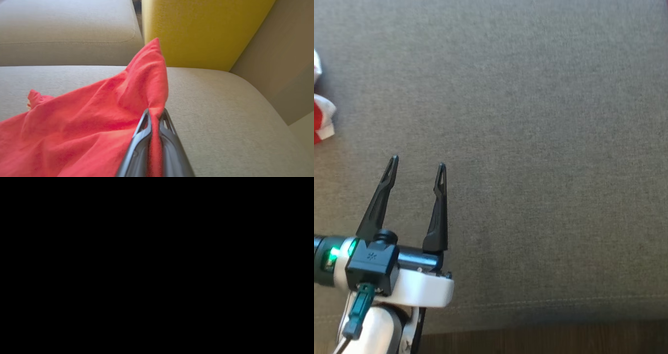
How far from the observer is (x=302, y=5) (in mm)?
332

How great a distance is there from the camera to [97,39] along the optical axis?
0.454m

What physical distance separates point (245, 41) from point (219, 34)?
0.083 metres

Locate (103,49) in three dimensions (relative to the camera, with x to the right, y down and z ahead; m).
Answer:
(-0.175, -0.126, 0.453)

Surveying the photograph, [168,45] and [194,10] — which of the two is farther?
[168,45]

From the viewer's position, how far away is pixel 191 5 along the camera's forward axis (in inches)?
13.86

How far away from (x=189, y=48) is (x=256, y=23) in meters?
0.178

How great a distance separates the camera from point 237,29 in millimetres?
378

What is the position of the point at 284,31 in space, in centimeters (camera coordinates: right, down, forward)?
(34.2, -15.4, 37.6)

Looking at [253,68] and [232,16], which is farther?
[253,68]

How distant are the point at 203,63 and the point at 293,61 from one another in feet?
0.734

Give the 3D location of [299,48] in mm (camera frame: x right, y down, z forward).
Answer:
(353, -100, 341)

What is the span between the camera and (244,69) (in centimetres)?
48.2

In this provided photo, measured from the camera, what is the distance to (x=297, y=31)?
34.6 centimetres

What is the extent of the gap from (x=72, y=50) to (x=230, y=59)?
1.630 ft

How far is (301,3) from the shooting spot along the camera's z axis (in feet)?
1.095

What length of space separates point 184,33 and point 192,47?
0.154 ft

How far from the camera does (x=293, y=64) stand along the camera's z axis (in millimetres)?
358

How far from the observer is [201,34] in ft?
1.286

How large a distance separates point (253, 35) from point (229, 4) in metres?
0.124
